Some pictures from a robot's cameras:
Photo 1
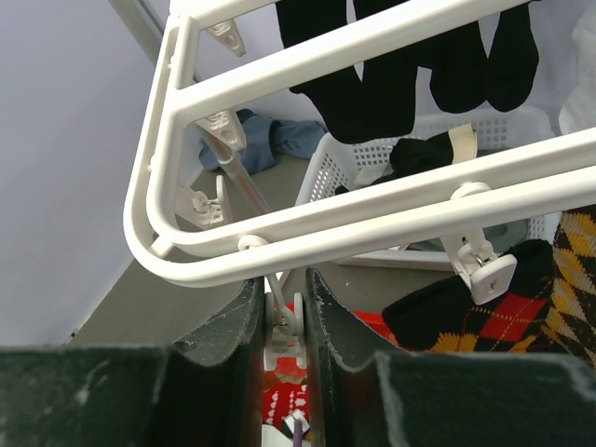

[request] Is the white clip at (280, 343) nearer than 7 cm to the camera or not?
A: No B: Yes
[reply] A: No
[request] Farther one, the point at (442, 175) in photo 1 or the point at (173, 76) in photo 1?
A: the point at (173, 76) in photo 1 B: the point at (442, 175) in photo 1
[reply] A: the point at (173, 76) in photo 1
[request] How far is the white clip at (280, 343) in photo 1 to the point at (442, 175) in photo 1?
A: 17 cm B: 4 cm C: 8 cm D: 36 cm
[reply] C: 8 cm
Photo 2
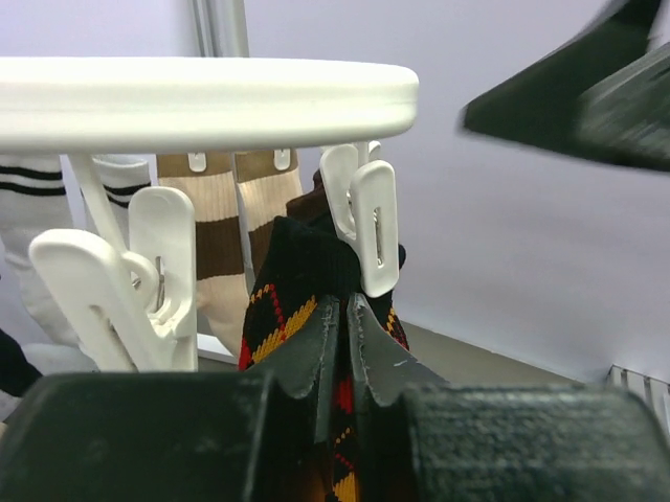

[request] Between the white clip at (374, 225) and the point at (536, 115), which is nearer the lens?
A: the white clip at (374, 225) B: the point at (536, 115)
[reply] A: the white clip at (374, 225)
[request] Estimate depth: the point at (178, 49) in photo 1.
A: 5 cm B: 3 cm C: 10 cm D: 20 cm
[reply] D: 20 cm
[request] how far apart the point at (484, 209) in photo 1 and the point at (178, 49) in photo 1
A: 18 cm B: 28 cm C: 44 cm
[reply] A: 18 cm
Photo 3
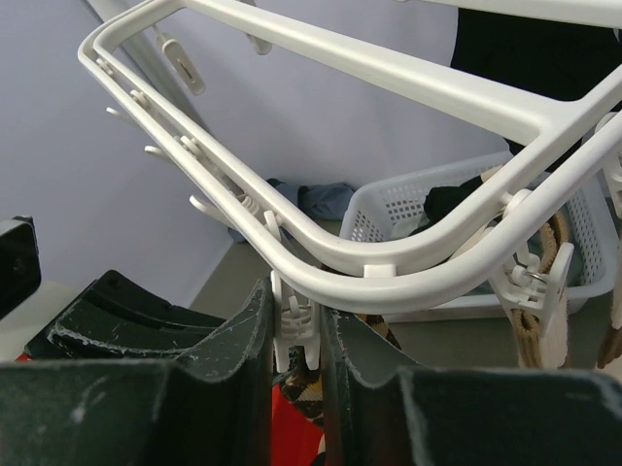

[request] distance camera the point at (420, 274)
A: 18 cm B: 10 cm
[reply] B: 10 cm
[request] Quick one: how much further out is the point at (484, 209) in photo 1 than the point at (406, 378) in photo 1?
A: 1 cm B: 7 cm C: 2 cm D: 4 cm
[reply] B: 7 cm
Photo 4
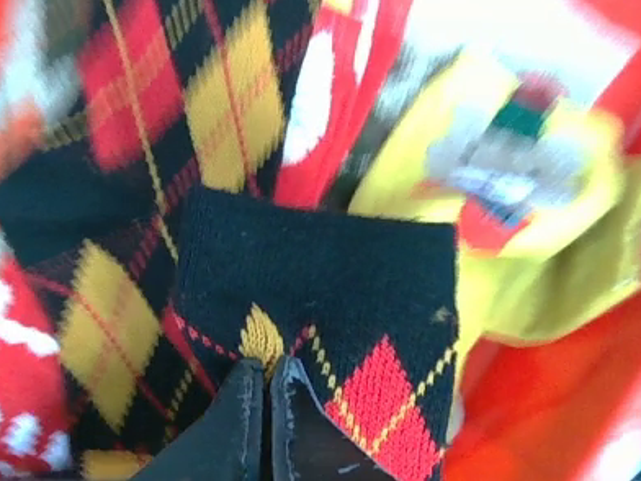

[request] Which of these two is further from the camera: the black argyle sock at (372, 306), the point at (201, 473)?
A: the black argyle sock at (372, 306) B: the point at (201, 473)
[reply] A: the black argyle sock at (372, 306)
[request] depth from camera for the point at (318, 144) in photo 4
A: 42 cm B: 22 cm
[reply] B: 22 cm
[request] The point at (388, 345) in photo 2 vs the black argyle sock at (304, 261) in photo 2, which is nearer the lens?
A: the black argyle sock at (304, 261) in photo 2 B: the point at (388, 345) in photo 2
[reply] B: the point at (388, 345) in photo 2
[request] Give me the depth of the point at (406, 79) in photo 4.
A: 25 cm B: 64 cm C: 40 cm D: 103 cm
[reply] A: 25 cm
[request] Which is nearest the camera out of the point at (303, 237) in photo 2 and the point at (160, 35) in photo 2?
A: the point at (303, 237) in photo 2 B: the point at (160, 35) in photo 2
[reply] A: the point at (303, 237) in photo 2
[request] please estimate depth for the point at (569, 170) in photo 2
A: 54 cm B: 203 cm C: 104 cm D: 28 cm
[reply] A: 54 cm
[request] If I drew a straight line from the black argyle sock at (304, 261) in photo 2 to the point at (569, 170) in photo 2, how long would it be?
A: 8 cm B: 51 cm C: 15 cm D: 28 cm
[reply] B: 51 cm
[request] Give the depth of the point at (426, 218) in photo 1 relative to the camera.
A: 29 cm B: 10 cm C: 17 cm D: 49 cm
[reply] B: 10 cm
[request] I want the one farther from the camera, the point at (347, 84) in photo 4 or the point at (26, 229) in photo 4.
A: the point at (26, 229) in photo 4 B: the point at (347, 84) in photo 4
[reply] B: the point at (347, 84) in photo 4
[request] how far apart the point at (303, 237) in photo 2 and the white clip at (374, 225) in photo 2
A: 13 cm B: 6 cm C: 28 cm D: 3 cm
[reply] D: 3 cm
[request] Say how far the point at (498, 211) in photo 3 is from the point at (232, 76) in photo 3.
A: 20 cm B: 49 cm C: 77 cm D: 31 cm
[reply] C: 77 cm
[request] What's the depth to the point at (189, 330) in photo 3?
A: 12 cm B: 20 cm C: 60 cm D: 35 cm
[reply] B: 20 cm
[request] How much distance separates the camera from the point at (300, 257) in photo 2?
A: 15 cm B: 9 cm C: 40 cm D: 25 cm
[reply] A: 15 cm
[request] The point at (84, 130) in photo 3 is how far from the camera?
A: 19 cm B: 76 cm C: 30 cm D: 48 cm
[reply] B: 76 cm
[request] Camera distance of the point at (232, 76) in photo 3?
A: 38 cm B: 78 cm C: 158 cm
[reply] B: 78 cm
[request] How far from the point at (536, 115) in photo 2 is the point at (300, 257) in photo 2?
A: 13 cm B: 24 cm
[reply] A: 13 cm
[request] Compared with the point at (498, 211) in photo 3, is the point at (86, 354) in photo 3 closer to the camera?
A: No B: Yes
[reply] A: No
